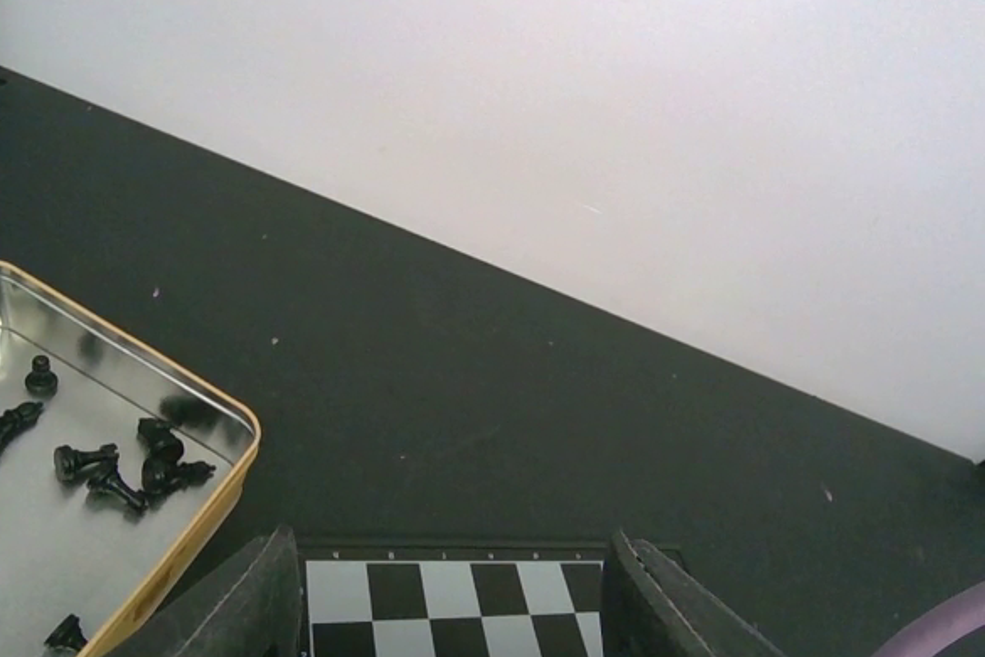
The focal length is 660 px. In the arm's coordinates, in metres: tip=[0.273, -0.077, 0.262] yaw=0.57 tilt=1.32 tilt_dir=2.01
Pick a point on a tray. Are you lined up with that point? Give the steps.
Tray: at (59, 551)
Going straight down, the gripper lands: below the picture
Error right in the picture ~ -0.089 m
Error up in the picture ~ 0.114 m
Picture right, in the arm's axes = (cos(yaw), sin(yaw)) = (cos(0.57), sin(0.57)) = (0.842, 0.540)
Picture up, in the arm's axes = (-sin(yaw), cos(yaw)) = (-0.540, 0.842)
Move = error right * picture right + error up * picture up = -0.089 * (0.842, 0.540) + 0.114 * (-0.540, 0.842) = (-0.136, 0.048) m
Target = tip + move = (0.273, -0.077) + (-0.136, 0.048) = (0.137, -0.029) m
Length of the move = sqrt((-0.136)**2 + 0.048**2) = 0.144 m
Lined up (within 0.02 m)? 0.144 >= 0.02, so no
